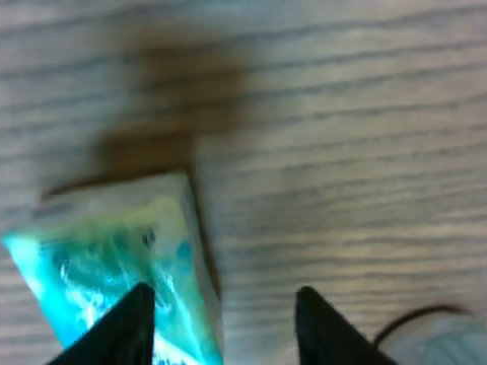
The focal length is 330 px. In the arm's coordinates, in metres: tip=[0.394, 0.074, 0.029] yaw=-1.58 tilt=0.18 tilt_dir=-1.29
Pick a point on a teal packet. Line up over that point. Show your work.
Teal packet: at (109, 237)
Spot straight below the gripper: (218, 239)
Error right in the image: about -0.035 m
Error up in the image: about 0.017 m
Image right, in the arm's axes = (cos(yaw), sin(yaw)) = (cos(-1.58), sin(-1.58)) = (-0.009, -1.000)
Image up, in the arm's axes = (-sin(yaw), cos(yaw)) = (1.000, -0.009)
Move = error right * image right + error up * image up = -0.035 * (-0.009, -1.000) + 0.017 * (1.000, -0.009) = (0.017, 0.035) m
New position = tip + move = (0.394, 0.074) + (0.017, 0.035) = (0.411, 0.109) m
Distance to move = sqrt(0.017^2 + 0.035^2) = 0.039 m
Lined up before moving (within 0.02 m)? 0.039 >= 0.02, so no
